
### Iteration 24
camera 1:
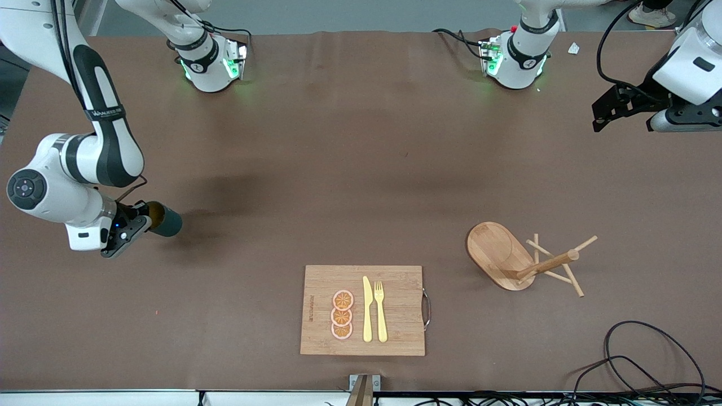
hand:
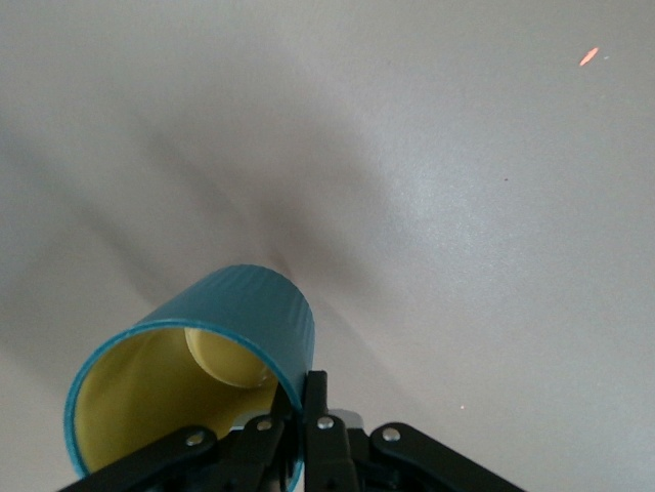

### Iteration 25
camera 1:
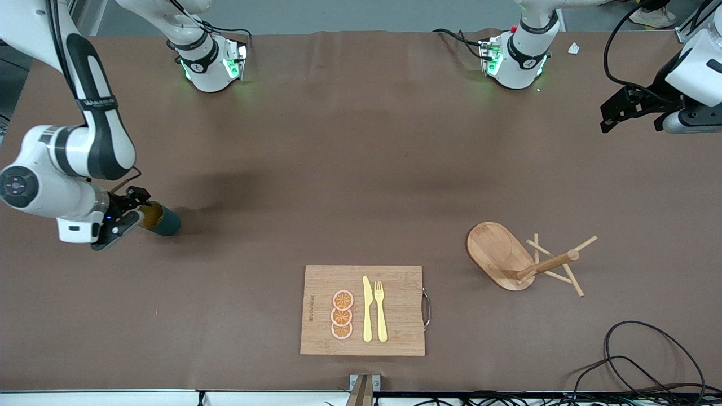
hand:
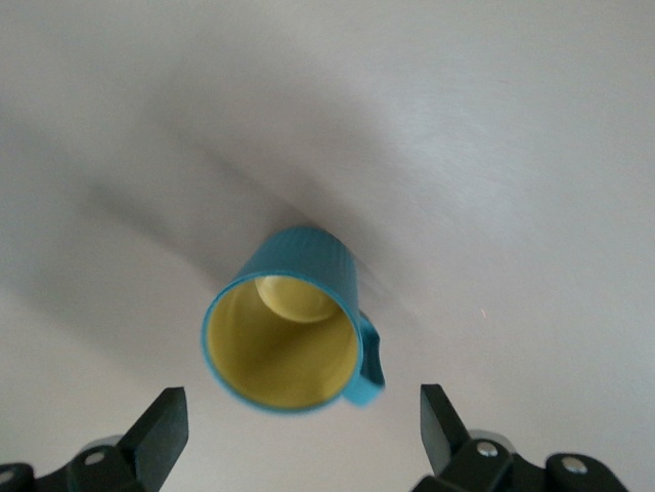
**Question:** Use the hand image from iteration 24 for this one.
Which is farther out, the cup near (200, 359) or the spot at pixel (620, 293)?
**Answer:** The spot at pixel (620, 293).

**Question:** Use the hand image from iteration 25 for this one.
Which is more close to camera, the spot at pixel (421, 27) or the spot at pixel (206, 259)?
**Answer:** The spot at pixel (421, 27).

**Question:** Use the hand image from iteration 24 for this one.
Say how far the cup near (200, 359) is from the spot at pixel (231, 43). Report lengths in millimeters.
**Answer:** About 175 mm.

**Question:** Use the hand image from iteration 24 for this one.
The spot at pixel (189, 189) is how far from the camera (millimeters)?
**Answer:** About 242 mm.

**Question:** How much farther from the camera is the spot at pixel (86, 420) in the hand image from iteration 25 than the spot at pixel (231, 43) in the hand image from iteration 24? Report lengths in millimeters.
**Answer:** 110 mm.

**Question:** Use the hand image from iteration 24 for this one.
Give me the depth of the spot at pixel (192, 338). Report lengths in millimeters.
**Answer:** About 207 mm.

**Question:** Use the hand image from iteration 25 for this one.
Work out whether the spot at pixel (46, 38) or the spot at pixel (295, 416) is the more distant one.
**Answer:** The spot at pixel (295, 416).

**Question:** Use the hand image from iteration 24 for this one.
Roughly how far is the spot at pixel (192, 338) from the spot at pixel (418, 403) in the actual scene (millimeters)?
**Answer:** About 152 mm.

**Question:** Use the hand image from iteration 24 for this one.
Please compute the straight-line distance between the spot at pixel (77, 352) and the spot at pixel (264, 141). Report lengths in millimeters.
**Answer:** About 193 mm.

